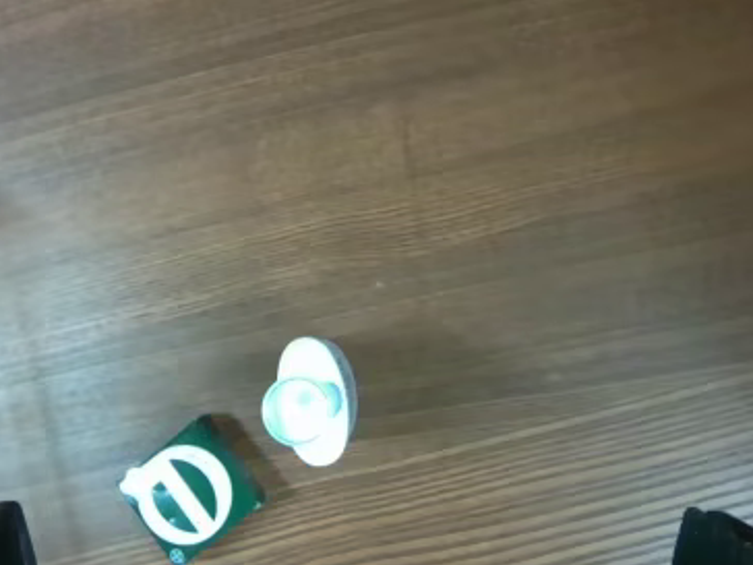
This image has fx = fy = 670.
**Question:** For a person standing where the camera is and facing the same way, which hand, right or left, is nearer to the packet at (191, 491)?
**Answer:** left

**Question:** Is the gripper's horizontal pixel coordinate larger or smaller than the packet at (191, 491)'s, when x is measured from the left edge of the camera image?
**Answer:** larger

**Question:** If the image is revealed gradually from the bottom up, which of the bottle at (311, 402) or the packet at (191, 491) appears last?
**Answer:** the bottle

